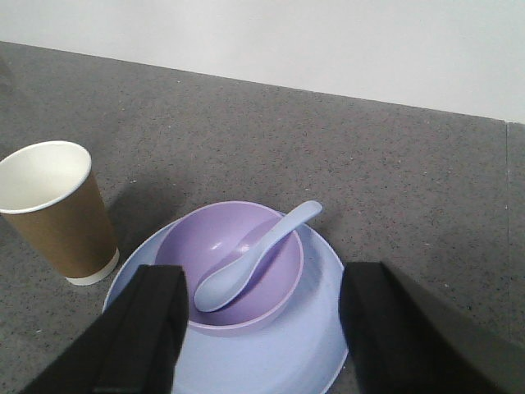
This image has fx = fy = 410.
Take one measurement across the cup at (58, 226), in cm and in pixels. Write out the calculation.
Real span ≈ 14.5 cm
Endpoints: (33, 144), (76, 284)
Span in pixels = √((76 - 33)² + (284 - 144)²) = 146 px
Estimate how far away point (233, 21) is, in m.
0.624
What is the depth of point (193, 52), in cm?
69.2
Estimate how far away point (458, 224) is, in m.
0.449
